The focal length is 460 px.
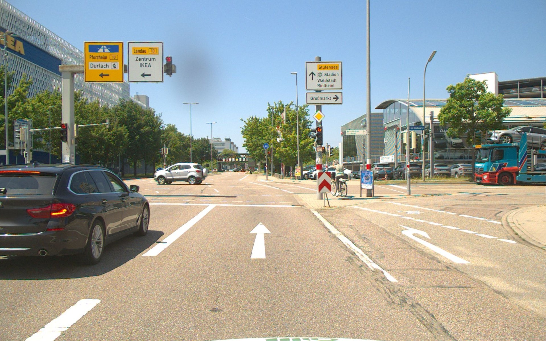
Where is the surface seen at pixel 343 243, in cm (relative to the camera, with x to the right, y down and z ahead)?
(134, 146, 932)

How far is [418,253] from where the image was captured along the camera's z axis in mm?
8725

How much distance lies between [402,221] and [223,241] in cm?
608

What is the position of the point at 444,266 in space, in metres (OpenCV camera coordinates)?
(2.73, 1.53, 7.50)

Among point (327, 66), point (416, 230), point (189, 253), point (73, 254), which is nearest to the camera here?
point (73, 254)

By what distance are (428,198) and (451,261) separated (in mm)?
14150

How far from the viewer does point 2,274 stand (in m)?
6.30

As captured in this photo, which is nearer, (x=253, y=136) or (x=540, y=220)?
(x=540, y=220)

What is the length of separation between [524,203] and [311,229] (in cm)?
1186

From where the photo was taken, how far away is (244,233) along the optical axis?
35.1ft

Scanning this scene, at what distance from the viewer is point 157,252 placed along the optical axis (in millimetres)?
8138

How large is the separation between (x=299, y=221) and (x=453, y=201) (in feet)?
31.5

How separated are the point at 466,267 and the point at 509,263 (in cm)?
104

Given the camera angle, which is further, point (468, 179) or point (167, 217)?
point (468, 179)

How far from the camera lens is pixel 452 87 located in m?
36.8

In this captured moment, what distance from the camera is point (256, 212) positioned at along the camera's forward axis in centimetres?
1503

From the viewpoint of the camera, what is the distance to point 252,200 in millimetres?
20109

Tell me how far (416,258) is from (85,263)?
5.44 meters

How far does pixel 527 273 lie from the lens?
7.16 metres

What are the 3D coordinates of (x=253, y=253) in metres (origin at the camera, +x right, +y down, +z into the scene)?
(-0.43, 1.44, 8.14)

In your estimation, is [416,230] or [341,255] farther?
[416,230]

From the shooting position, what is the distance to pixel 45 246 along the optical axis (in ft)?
18.3

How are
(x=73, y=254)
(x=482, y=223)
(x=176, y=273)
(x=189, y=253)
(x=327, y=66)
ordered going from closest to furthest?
(x=73, y=254)
(x=176, y=273)
(x=189, y=253)
(x=482, y=223)
(x=327, y=66)
